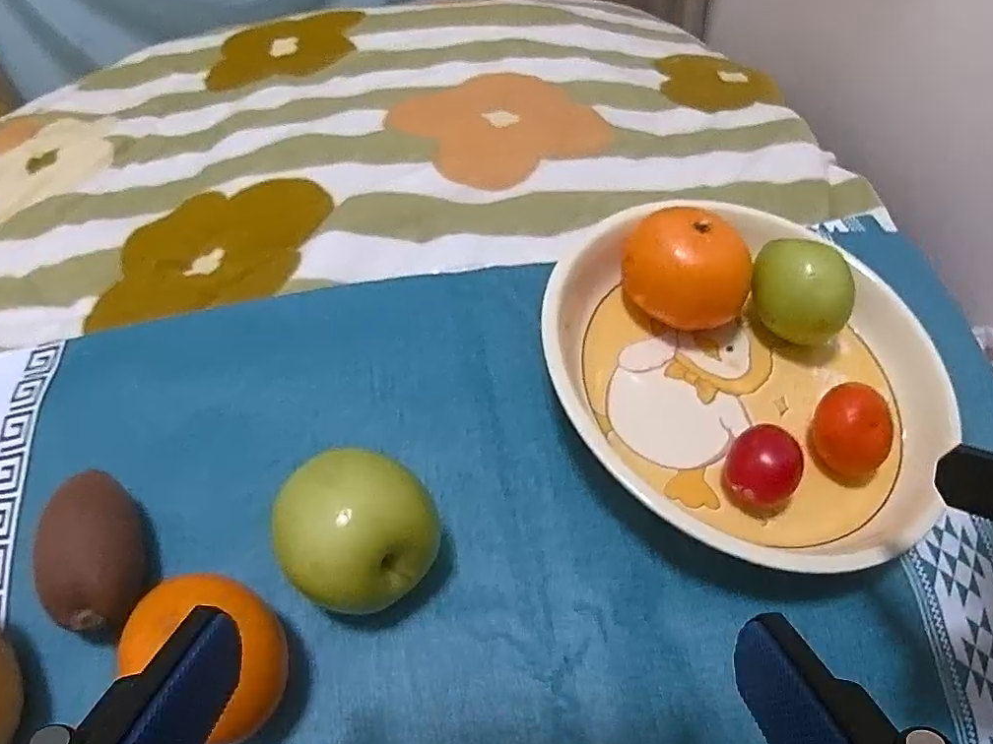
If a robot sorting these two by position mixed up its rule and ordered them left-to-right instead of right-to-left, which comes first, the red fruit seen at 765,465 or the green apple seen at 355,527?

the green apple

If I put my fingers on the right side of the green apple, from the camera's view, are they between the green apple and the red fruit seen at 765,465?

yes

